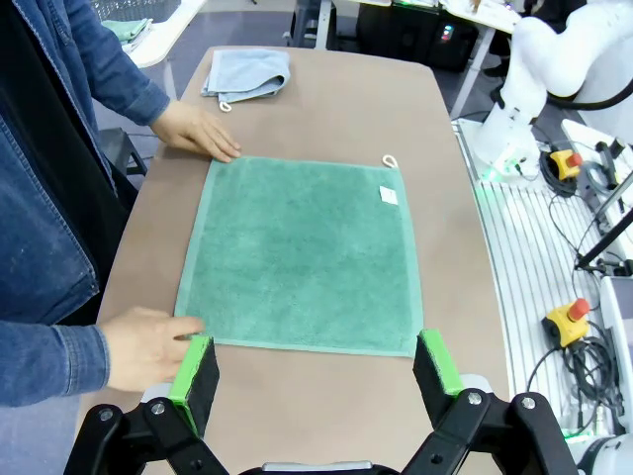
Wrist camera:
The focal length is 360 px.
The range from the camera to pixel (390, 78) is 806 mm.
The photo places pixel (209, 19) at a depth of 2757 mm.
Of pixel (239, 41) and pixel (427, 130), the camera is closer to pixel (427, 130).
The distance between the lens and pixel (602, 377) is 576 mm.
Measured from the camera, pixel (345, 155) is 643 mm away.
